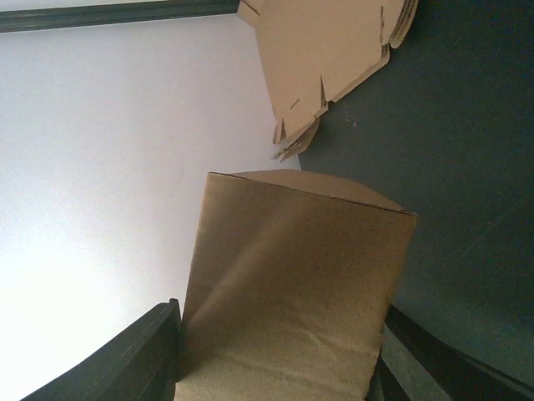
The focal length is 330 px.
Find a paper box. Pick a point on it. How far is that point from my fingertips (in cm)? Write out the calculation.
Where the fingertips would meet: at (273, 315), depth ≈ 9.6 cm
Paper box: at (299, 255), depth ≈ 8.0 cm
Forward = object depth − fingertip depth = 8.0 − 9.6 = -1.6 cm
Right of the fingertips ≈ 0.6 cm
Down from the fingertips ≈ -2.0 cm
Straight-line distance = √(forward² + right² + down²) = √((-1.6)² + 0.6² + (-2.0)²) = 2.6 cm
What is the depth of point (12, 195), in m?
0.701
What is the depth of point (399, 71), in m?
0.385
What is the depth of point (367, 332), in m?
0.079
